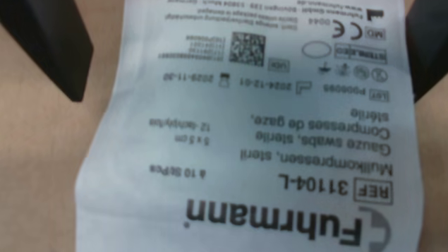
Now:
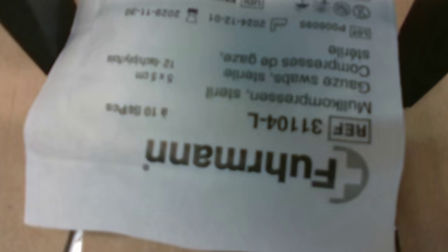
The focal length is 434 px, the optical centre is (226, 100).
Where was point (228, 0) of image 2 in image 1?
[256, 64]
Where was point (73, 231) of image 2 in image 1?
out of view
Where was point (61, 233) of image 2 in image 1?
out of view
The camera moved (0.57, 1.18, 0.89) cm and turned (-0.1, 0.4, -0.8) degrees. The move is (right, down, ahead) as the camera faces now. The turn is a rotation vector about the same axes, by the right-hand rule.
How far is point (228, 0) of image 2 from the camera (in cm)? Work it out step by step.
In image 1: (256, 64)
Lens distortion: small
With the camera's turn undone = (256, 64) rotated by (0.1, -0.4, 0.8) degrees = (253, 64)
Parallax in y = 64 − 0 = 64 px
Pixels from centre = 64 − 100 = -36 px
Depth = (focal length × move down − pixels from centre × move ahead) / parallax = (434 × 1.18 − (-36) × 0.89) / 64 = (512.12 − (-32.04)) / 64 = 544.16 / 64 = 8.5 cm
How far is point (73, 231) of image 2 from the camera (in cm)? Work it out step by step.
In image 1: out of view, so can't triangulate
Estimated depth ≈ 10.6 cm
